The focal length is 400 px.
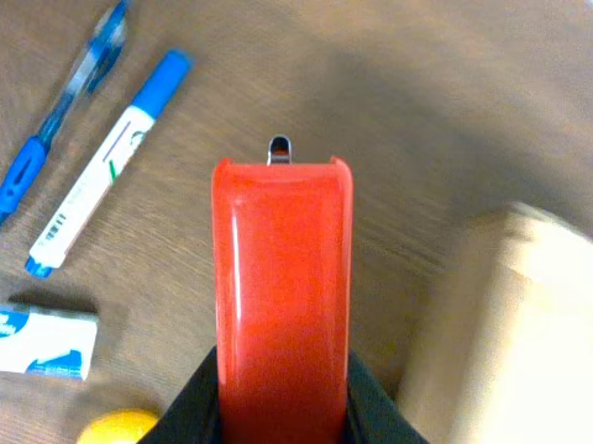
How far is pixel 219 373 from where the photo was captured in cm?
6.8

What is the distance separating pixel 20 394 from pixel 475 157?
0.318m

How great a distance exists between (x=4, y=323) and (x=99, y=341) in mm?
48

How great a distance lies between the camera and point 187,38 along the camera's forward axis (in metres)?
0.233

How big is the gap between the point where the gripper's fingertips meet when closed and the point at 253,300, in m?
0.040

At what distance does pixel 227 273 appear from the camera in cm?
6.2

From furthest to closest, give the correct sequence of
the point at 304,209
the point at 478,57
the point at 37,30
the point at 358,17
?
1. the point at 478,57
2. the point at 358,17
3. the point at 37,30
4. the point at 304,209

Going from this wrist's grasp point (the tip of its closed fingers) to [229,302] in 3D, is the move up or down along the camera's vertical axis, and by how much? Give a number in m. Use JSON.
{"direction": "up", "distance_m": 0.021}

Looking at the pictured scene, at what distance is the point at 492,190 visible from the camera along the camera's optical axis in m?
0.288

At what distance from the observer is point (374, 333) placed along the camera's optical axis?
0.267 m

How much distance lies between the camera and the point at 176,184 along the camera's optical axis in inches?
9.17

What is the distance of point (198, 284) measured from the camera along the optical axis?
0.237 metres

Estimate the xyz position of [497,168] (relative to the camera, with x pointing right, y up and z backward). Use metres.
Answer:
(0.143, 0.038, -0.288)

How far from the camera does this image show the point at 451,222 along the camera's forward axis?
280 mm

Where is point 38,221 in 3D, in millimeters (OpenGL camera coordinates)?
(-141, 0, -215)

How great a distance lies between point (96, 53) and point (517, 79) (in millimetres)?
278

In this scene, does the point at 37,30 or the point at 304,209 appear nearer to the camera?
the point at 304,209

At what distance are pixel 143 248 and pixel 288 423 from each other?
0.186 meters

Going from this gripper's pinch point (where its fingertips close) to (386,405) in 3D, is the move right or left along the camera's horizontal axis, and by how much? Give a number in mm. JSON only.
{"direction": "right", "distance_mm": 18}

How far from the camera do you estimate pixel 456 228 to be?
11.06 inches

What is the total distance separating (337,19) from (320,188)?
0.234m

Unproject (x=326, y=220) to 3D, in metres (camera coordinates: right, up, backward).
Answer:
(0.005, 0.000, -0.061)

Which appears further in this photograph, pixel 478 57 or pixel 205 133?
pixel 478 57

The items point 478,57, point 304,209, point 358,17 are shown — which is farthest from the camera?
point 478,57

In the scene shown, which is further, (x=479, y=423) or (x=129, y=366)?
(x=129, y=366)

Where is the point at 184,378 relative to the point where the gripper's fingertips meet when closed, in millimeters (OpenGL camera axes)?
(-63, -59, -141)

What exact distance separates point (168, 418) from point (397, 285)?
22.6cm
